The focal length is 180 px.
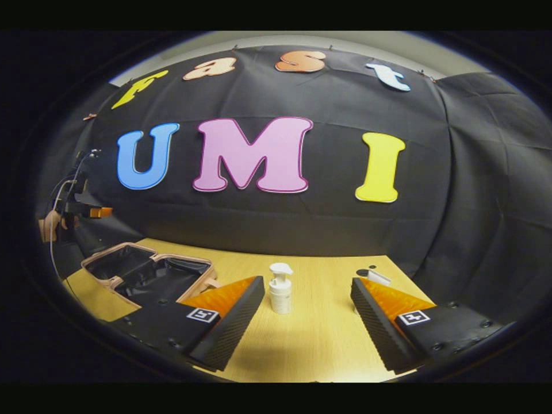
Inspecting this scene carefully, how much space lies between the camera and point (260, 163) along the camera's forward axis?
0.51 meters

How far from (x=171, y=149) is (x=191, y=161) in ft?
0.43

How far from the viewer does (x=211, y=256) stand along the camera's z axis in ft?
2.08

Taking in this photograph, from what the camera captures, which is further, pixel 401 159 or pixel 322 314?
pixel 401 159

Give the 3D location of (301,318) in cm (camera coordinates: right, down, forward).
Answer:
(4.4, 28.2, 30.9)

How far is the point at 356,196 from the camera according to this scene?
513 mm

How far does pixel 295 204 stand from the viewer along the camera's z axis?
0.54m

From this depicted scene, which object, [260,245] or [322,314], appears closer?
[322,314]

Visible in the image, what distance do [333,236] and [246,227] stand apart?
11.83 inches

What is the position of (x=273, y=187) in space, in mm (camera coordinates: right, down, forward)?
(-7, -66, 529)

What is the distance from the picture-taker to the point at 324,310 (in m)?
0.33

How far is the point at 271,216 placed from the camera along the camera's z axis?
0.56 meters

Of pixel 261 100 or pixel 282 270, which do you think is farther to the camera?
pixel 261 100

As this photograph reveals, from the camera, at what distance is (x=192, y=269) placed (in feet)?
1.59

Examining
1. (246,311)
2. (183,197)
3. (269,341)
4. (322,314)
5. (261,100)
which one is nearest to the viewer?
(246,311)

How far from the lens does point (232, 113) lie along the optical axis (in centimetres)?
46.6

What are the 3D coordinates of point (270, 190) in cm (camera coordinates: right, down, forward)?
(-1.7, -5.7, 53.2)

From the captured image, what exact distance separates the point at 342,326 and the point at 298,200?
41.8cm

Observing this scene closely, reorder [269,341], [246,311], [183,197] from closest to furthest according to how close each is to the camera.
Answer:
[246,311] < [269,341] < [183,197]

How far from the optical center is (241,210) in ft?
1.86

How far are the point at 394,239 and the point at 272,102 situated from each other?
27.93 inches

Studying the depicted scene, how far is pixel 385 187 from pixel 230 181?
50.4cm

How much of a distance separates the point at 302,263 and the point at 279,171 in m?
0.36
